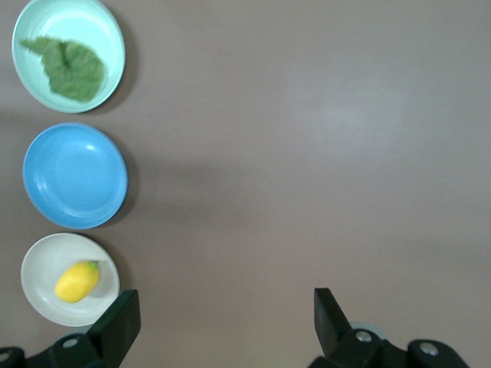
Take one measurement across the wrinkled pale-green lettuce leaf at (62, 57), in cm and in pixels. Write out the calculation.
Real size ≈ 9.1 cm
Edge pixels: (51, 89), (69, 40)
Size in the image = √((69 − 51)² + (89 − 40)²) = 52 px
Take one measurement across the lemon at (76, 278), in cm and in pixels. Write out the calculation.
Real size ≈ 5.9 cm
Edge pixels: (67, 269), (90, 292)
Size in the image = √((90 − 67)² + (292 − 269)²) = 33 px
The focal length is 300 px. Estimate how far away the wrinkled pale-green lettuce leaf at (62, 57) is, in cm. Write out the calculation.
Distance = focal length × real size ÷ size in the image = 300 × 9.1 ÷ 52 = 52.5 cm
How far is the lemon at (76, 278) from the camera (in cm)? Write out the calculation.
Distance = focal length × real size ÷ size in the image = 300 × 5.9 ÷ 33 = 53.6 cm
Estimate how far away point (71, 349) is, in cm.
9.9
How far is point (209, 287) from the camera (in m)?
0.595
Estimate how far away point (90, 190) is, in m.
0.567
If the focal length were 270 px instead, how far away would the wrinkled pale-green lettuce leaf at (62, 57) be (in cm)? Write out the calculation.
Distance = focal length × real size ÷ size in the image = 270 × 9.1 ÷ 52 = 47.2 cm
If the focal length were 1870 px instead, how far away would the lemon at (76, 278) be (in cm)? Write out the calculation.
Distance = focal length × real size ÷ size in the image = 1870 × 5.9 ÷ 33 = 334.3 cm
